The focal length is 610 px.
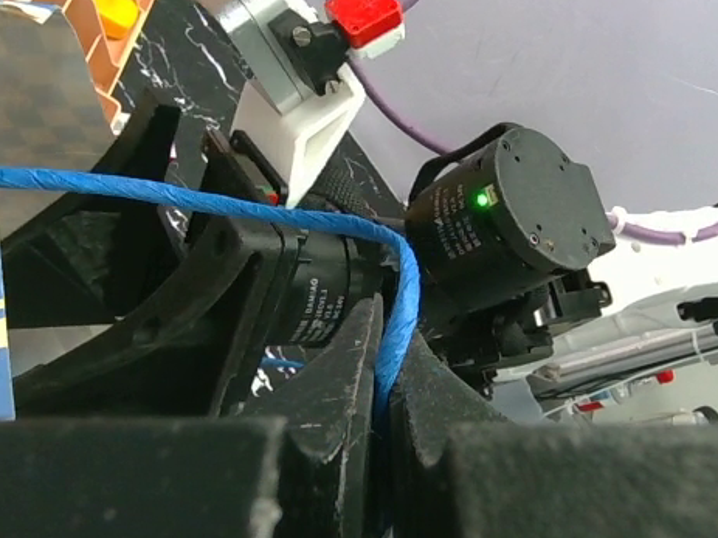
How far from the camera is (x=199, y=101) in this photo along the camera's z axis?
0.63m

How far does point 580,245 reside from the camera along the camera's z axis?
214 millimetres

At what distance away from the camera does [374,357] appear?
10.6 centimetres

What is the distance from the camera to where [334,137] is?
0.655ft

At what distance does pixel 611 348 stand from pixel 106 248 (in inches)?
32.14

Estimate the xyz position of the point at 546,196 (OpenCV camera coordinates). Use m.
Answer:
(0.067, -0.026, 0.212)

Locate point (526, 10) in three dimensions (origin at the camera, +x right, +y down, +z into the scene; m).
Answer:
(0.198, -0.306, 0.690)

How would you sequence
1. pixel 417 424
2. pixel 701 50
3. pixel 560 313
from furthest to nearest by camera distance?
pixel 701 50 > pixel 560 313 > pixel 417 424

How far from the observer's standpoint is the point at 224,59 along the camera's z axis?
0.68 m

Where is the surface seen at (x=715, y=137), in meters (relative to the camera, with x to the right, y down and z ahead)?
(0.421, -0.155, 0.684)

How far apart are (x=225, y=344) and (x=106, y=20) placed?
0.44 meters

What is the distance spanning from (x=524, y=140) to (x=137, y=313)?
0.469 feet

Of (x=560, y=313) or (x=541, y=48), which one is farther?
(x=541, y=48)

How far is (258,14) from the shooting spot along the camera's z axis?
6.81 inches

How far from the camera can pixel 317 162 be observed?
0.20 metres

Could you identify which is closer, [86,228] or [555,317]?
[86,228]

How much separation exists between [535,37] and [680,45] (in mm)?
161

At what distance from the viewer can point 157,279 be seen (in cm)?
25.3

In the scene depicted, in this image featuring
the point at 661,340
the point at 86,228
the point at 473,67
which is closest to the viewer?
the point at 86,228

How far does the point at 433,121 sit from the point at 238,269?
0.68 metres

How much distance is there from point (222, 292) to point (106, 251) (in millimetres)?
97

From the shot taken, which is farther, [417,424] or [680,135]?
[680,135]

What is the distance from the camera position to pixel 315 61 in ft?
0.60
